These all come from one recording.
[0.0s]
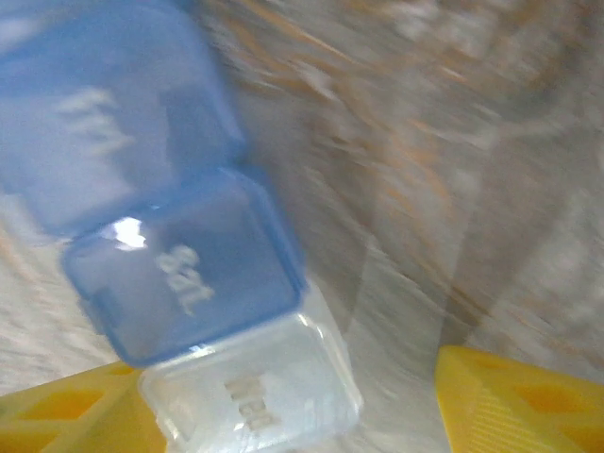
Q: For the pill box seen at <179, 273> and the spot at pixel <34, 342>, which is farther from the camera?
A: the spot at pixel <34, 342>
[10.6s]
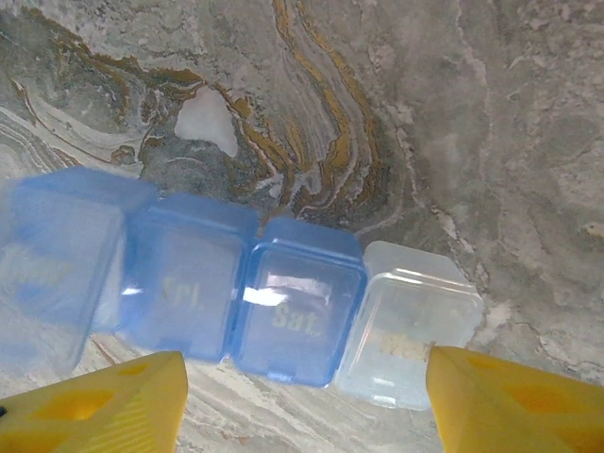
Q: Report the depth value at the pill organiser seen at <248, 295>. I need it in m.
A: 0.088 m
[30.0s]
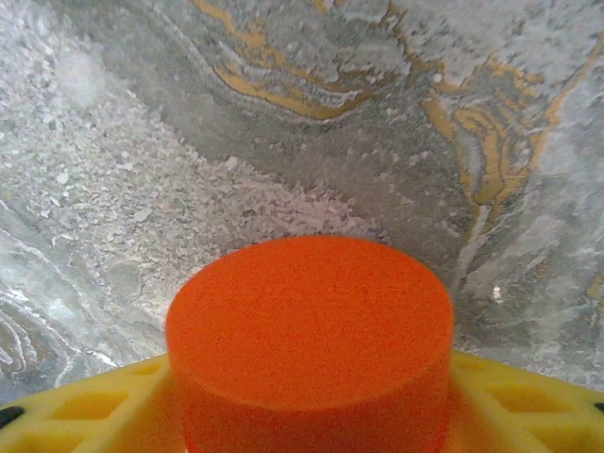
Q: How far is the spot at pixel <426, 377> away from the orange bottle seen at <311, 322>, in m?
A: 0.022 m
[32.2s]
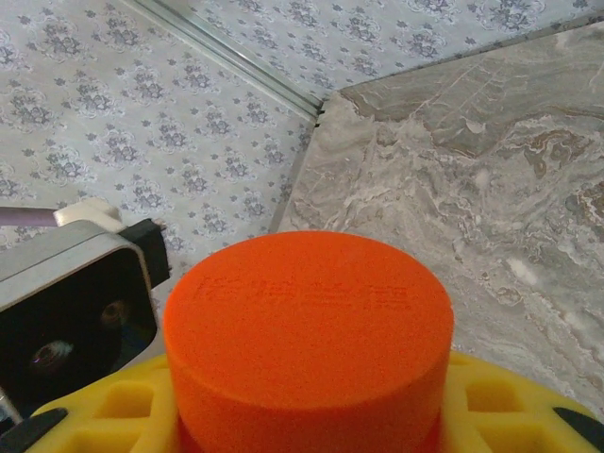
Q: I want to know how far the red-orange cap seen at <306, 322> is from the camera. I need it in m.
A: 0.059 m
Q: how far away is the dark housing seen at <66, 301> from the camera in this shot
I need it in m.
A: 0.094 m
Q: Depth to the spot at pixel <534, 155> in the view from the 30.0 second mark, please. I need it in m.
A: 0.077 m
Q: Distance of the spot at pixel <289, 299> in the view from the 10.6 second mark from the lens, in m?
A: 0.088 m
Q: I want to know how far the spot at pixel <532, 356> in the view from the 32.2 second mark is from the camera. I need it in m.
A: 0.301 m
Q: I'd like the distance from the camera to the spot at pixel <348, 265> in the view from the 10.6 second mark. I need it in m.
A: 0.085 m
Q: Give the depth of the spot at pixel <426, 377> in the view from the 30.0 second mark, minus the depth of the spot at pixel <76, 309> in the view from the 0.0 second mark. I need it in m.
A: -0.034 m
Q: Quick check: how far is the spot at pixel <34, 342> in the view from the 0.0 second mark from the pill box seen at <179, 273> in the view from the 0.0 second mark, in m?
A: 0.060 m
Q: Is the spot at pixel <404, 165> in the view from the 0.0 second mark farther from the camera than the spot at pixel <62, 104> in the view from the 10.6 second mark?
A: no
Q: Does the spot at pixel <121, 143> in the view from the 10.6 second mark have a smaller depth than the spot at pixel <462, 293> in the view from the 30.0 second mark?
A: no
